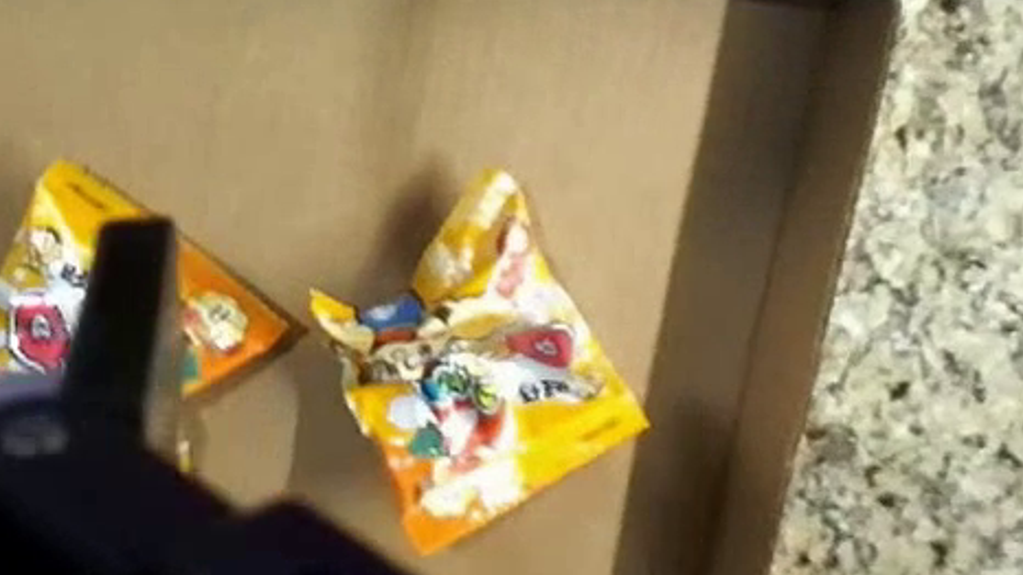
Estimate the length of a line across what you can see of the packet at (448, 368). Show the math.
Real span ≈ 7.9 cm
Opposite edges: (357, 419), (571, 302)
Span in pixels = √((571 - 357)² + (419 - 302)²) = 244 px
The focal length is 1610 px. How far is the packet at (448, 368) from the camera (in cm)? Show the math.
Depth = focal length × real span / span in pixels = 1610 × 7.9 / 244 = 52.1 cm
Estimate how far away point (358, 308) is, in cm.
53.8
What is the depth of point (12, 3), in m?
0.509
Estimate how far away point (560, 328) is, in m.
0.516
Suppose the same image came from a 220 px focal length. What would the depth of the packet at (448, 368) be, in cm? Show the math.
Depth = focal length × real span / span in pixels = 220 × 7.9 / 244 = 7.1 cm
